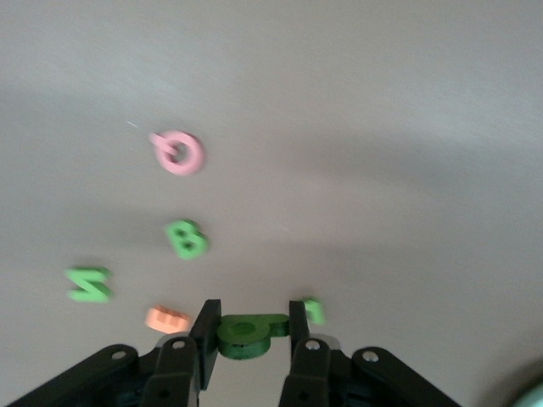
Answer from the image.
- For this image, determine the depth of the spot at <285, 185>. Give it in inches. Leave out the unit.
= 10.5
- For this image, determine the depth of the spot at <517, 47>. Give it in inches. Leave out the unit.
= 9.4
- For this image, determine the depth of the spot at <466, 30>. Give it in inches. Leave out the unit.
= 9.3
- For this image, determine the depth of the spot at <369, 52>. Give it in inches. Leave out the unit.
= 9.4
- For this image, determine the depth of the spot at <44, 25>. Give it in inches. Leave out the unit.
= 9.3
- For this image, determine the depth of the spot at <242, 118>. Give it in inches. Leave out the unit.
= 10.0
